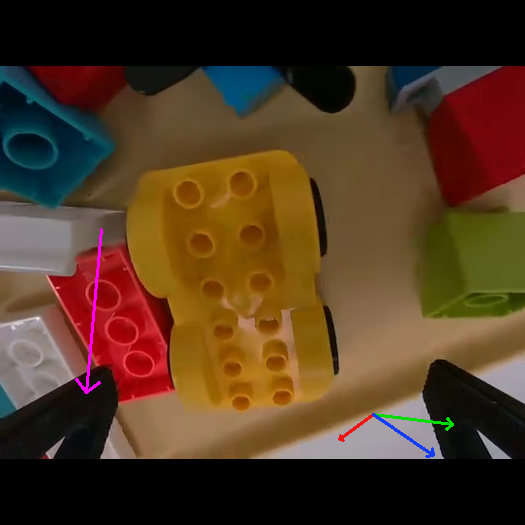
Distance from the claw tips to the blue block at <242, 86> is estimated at 8.6 cm.
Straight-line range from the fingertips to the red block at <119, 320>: 6.8 cm.
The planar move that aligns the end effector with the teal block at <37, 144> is 7.2 cm to the left and 6.3 cm up.
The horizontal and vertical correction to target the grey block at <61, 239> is 5.8 cm to the left and 4.1 cm up.
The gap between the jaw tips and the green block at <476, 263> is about 7.6 cm.
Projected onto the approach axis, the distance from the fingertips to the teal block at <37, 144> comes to 3.4 cm.
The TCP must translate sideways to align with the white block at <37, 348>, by 9.3 cm to the left.
